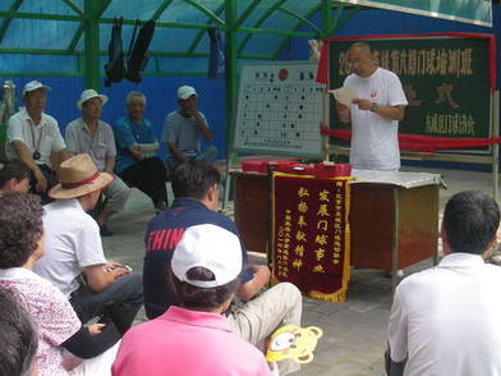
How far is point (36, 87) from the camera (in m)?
6.31
